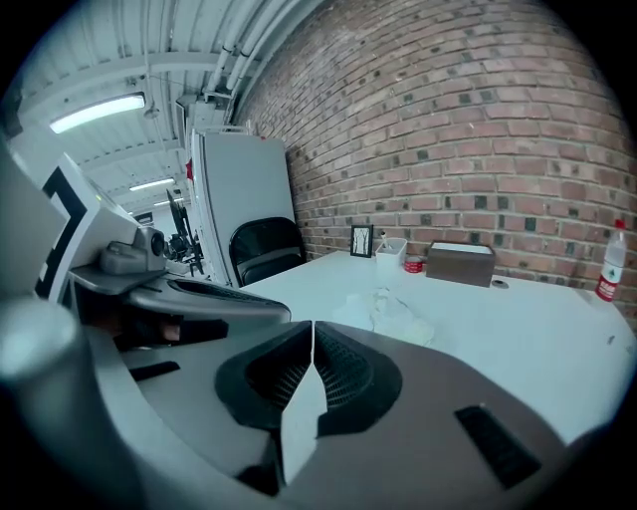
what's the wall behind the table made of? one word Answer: Brick
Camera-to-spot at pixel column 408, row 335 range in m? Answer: 0.183 metres.
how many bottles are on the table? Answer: There is one bottle.
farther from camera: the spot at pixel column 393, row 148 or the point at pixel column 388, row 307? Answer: The spot at pixel column 393, row 148.
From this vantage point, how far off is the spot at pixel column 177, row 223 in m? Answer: 2.007 metres.
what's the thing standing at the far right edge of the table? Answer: It's a clear plastic bottle with a red cap and a red label.
